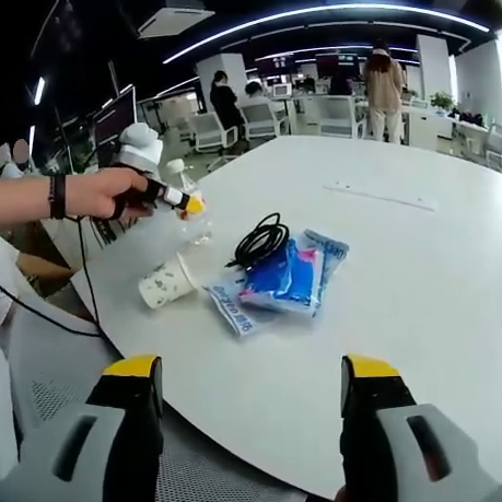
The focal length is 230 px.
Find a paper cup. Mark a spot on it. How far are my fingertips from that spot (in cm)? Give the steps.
Where the fingertips would meet: pixel (264, 349), depth ≈ 12.8 cm
Paper cup: pixel (170, 281), depth ≈ 32.5 cm
Ahead = object depth − fingertip depth = 32.5 − 12.8 = 19.7 cm
Right of the fingertips ≈ -12.1 cm
Down from the fingertips ≈ -1.7 cm
Distance = √(ahead² + right² + down²) = √(19.7² + (-12.1)² + (-1.7)²) = 23.2 cm
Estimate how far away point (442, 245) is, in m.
0.315
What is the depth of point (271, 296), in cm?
27.0
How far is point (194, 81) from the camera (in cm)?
439.9
